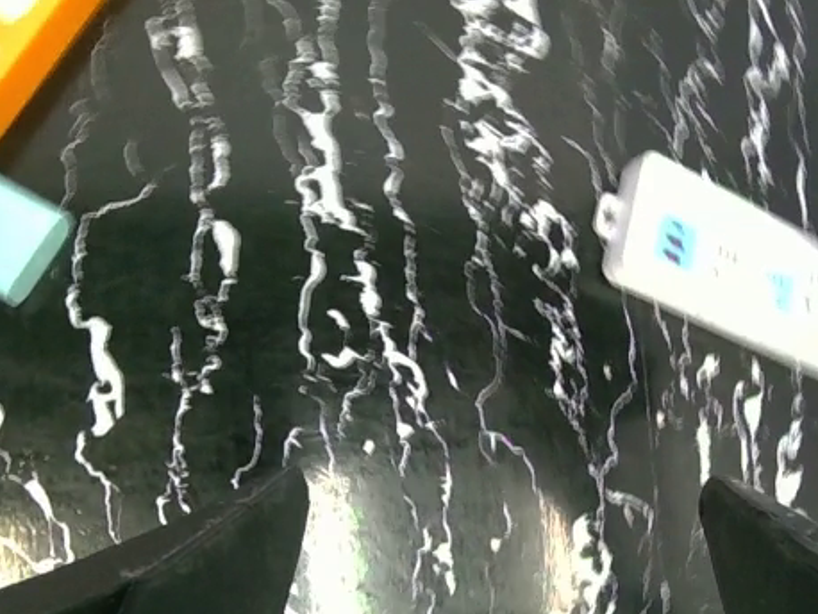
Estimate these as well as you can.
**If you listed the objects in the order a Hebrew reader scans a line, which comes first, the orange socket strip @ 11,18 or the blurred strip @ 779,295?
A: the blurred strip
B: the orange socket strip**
A

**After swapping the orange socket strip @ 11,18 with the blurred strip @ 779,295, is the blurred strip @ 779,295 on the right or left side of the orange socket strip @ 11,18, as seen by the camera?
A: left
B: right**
A

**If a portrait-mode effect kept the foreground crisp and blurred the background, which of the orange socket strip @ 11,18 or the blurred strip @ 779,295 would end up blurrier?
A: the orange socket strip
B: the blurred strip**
B

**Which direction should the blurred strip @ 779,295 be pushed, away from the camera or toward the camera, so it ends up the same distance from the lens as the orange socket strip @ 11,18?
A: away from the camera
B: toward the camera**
B

